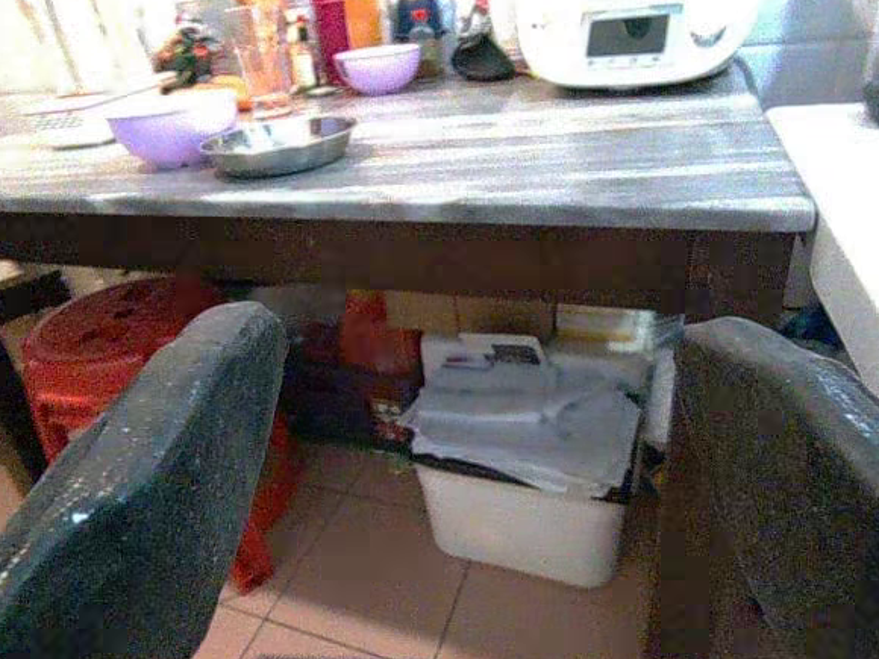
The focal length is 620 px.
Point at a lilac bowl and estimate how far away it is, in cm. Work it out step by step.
Position in the image: (379, 70)
Edge pixels: (341, 76), (418, 64)
Apparent size = √((418 − 341)² + (76 − 64)²) = 78 px
Actual size ≈ 12.1 cm
Depth = focal length × actual size / apparent size = 620 × 12.1 / 78 = 96.2 cm
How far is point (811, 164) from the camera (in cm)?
45.0
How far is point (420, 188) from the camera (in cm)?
48.2
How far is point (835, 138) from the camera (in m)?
0.508
